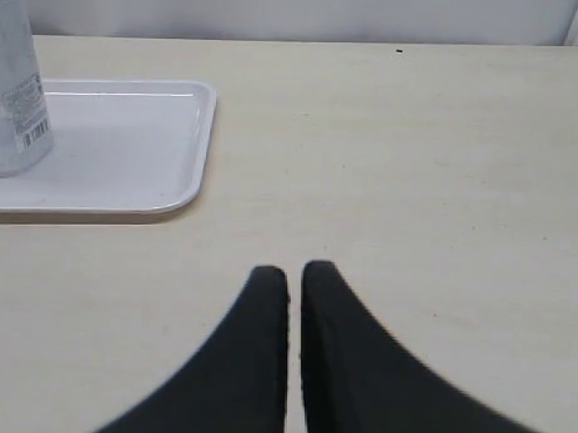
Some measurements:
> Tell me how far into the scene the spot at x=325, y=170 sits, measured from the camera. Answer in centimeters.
48.5
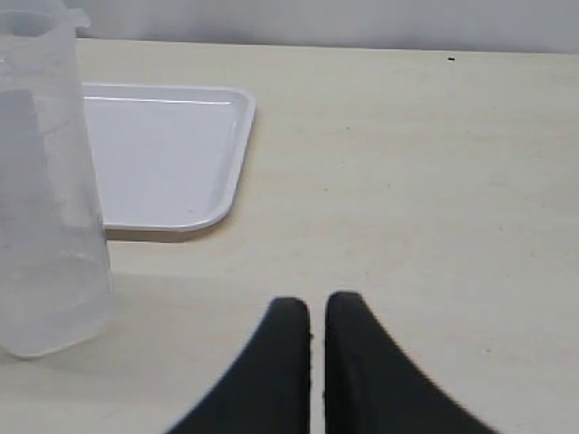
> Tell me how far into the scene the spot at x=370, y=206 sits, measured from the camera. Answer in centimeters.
47.2
